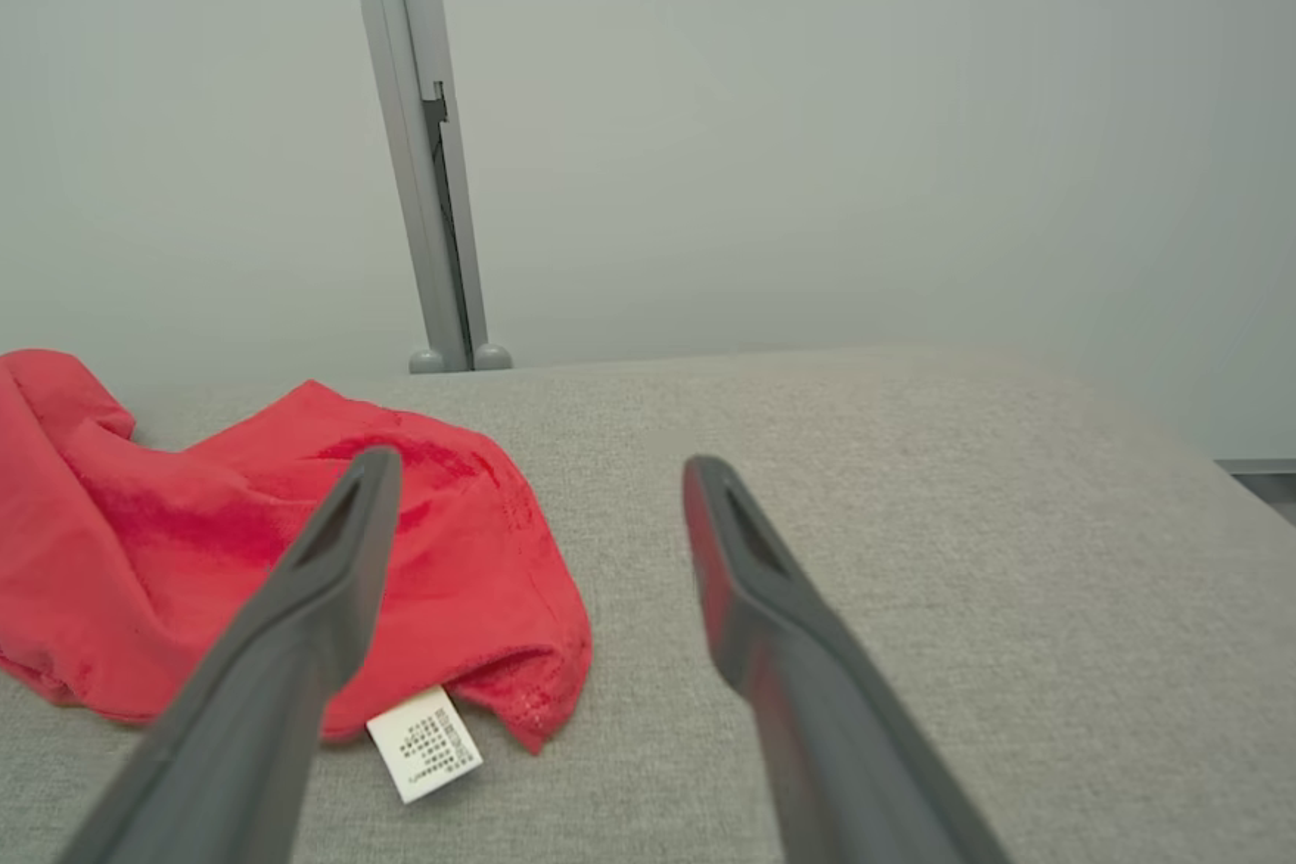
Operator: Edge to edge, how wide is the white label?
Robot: 2.5 cm
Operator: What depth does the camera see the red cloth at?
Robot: 26.6 cm
